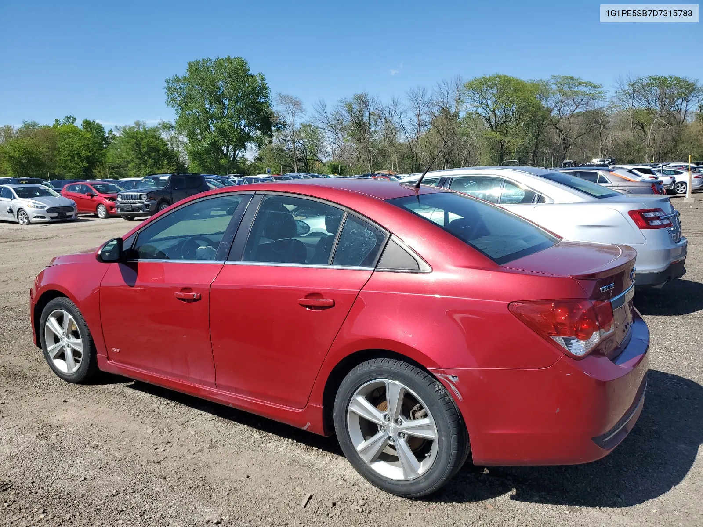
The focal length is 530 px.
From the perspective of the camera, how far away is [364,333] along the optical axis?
106 inches

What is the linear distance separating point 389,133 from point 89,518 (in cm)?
5106

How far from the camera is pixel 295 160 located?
211 feet

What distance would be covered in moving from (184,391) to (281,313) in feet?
3.67

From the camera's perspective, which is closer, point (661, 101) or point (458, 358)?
point (458, 358)

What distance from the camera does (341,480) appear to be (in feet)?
9.72

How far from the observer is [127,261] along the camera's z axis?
12.6ft

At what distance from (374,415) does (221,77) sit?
7662 cm

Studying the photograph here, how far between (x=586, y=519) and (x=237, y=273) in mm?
2280

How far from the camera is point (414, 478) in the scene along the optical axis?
2688 millimetres

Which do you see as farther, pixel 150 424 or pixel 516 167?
pixel 516 167

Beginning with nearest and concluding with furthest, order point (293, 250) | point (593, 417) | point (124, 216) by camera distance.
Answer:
point (593, 417), point (293, 250), point (124, 216)

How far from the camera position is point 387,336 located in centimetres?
260

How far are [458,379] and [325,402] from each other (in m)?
0.84

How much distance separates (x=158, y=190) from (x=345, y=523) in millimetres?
21504

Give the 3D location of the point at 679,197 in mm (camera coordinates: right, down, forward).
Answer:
(16427, -3285, 26594)

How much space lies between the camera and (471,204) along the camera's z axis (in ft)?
11.6

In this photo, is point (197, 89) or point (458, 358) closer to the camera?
point (458, 358)

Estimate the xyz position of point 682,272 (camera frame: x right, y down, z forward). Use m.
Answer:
(3.72, 0.11, 5.98)

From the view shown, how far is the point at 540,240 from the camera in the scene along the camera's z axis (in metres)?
3.31

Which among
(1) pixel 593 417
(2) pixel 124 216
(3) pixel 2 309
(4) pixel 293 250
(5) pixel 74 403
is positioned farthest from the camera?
(2) pixel 124 216

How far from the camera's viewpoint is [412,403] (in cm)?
268

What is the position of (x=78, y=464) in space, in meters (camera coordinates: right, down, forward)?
(-1.62, 1.19, 3.15)
